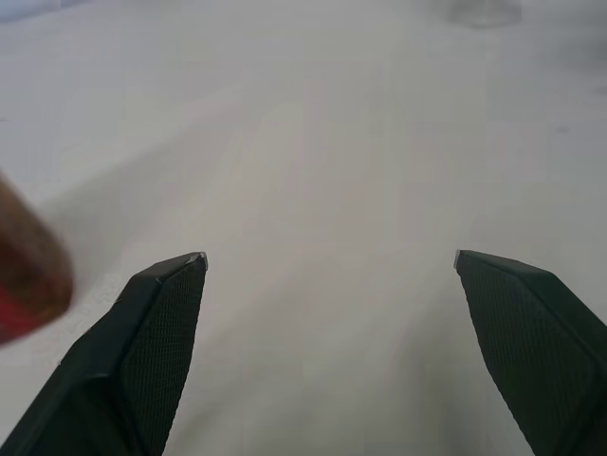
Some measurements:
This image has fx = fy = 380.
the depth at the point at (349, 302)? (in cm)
14.9 centimeters.

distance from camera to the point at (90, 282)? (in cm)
The depth is 18.3 centimeters.

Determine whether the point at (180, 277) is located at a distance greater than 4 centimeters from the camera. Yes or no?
Yes.

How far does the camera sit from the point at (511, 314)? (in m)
It's about 0.077 meters away.

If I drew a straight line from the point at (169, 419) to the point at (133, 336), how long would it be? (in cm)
Around 2.3 centimeters, point to point.

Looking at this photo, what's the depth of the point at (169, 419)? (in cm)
7.3 centimeters, roughly.

